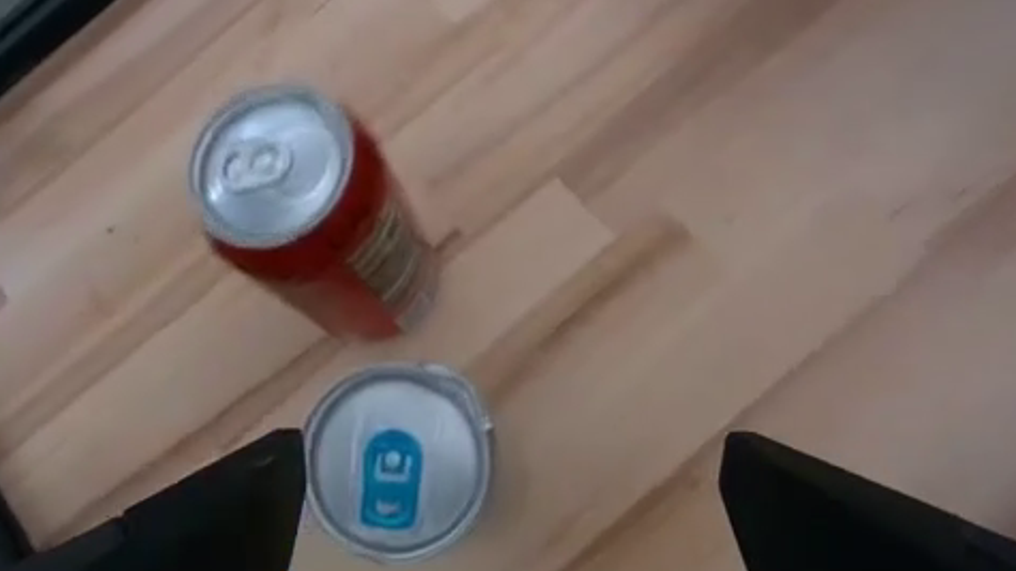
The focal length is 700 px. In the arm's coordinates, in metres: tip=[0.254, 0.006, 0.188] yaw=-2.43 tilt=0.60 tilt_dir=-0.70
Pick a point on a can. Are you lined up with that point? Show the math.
Can: pixel (311, 227)
Where the gripper would land if lowered vertically: (529, 499)
Error right in the image ≈ -0.062 m
Error up in the image ≈ 0.076 m
Image right, in the arm's axes = (cos(yaw), sin(yaw)) = (cos(-2.43), sin(-2.43)) = (-0.757, -0.653)
Image up, in the arm's axes = (-sin(yaw), cos(yaw)) = (0.653, -0.757)
Move = error right · image right + error up · image up = -0.062 · (-0.757, -0.653) + 0.076 · (0.653, -0.757) = (0.097, -0.017) m
Target = tip + move = (0.254, 0.006) + (0.097, -0.017) = (0.351, -0.011) m
Distance to move = √(0.097² + (-0.017)²) = 0.098 m
Lined up (within 0.02 m)? 0.098 ≥ 0.02, so no
